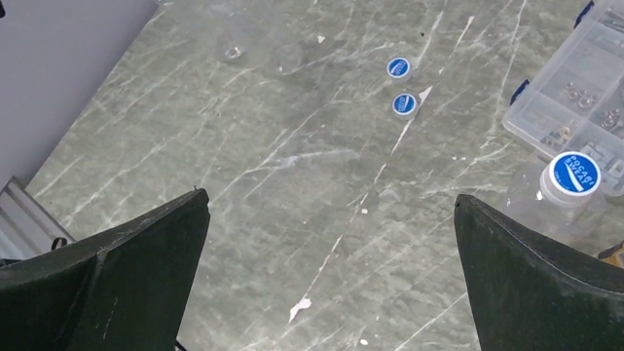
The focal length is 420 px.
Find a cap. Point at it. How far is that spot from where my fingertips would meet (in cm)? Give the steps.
Where the fingertips would meet: at (329, 200), depth ≈ 14.9 cm
Cap: at (568, 182), depth ≈ 25.5 cm
Ahead = object depth - fingertip depth = 25.5 - 14.9 = 10.6 cm
Right of the fingertips ≈ 14.1 cm
Down from the fingertips ≈ 0.3 cm
Straight-line distance = √(ahead² + right² + down²) = √(10.6² + 14.1² + 0.3²) = 17.6 cm
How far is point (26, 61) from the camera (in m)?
0.629
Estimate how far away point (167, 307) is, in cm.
11.7
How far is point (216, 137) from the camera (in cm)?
60.4
